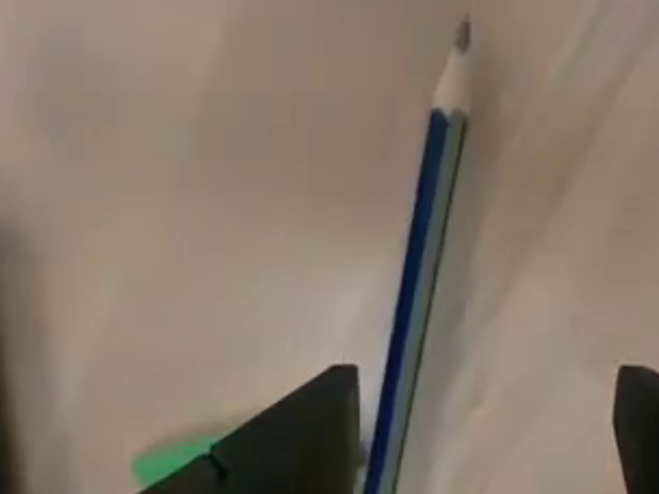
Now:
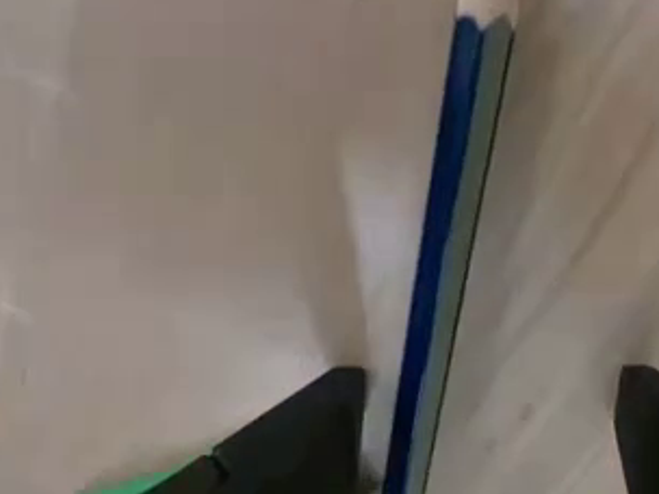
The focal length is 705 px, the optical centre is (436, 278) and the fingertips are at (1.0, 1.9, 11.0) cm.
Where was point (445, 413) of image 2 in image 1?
[417, 398]
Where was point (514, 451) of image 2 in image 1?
[480, 416]
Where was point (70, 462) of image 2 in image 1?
[138, 424]
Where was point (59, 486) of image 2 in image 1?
[125, 445]
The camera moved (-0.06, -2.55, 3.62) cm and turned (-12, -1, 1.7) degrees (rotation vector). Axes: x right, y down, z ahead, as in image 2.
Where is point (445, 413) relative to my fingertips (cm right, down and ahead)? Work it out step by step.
Same point in image 1: (417, 398)
Lens distortion: small
Corrected for the turn = (417, 398) rotated by (12, 1, -1.7) degrees = (431, 250)
Disparity in y = 250 − 413 = -163 px
Pixels from centre = 250 − 278 = -28 px
Depth = (focal length × move down − pixels from centre × move ahead) ÷ disparity = (705 × (-2.55) − (-28) × 3.62) ÷ (-163) = (-1797.75 − (-101.36)) ÷ (-163) = -1696.39 ÷ (-163) = 10.4 cm
Right of the camera = (x − centre x) × depth ÷ focal length = (445 − 436) × 10.4 ÷ 705 = 0.1 cm
Down from the camera = (y − centre y) × depth ÷ focal length = (413 − 278) × 10.4 ÷ 705 = 2.0 cm
From the fingertips = (right, down, depth) − fingertips = (0.1, 2.0, 10.4) − (1.0, 1.9, 11.0) = (-0.9, 0.1, -0.6) cm
Between the fingers? yes
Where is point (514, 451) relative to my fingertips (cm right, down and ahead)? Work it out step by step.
Same point in image 1: (480, 416)
Lens distortion: small
Corrected for the turn = (480, 416) rotated by (12, 1, -1.7) degrees = (493, 265)
Disparity in y = 265 − 451 = -186 px
Pixels from centre = 265 − 278 = -13 px
Depth = (focal length × move down − pixels from centre × move ahead) ÷ disparity = (705 × (-2.55) − (-13) × 3.62) ÷ (-186) = (-1797.75 − (-47.06)) ÷ (-186) = -1750.69 ÷ (-186) = 9.4 cm
Right of the camera = (x − centre x) × depth ÷ focal length = (514 − 436) × 9.4 ÷ 705 = 1.0 cm
Down from the camera = (y − centre y) × depth ÷ focal length = (451 − 278) × 9.4 ÷ 705 = 2.3 cm
From the fingertips = (right, down, depth) − fingertips = (1.0, 2.3, 9.4) − (1.0, 1.9, 11.0) = (0.0, 0.4, -1.6) cm
Between the fingers? yes
